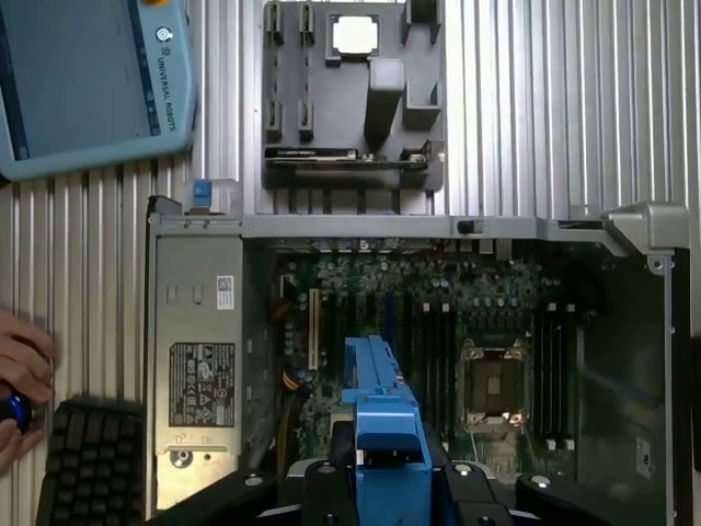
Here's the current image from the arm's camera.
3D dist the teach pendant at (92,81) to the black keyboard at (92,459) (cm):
41.0
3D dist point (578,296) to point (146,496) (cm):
44.4
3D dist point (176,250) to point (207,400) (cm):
11.7
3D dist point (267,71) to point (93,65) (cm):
18.8
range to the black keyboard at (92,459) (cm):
45.9
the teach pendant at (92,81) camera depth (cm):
46.5
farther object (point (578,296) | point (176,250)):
point (578,296)
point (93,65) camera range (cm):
46.4
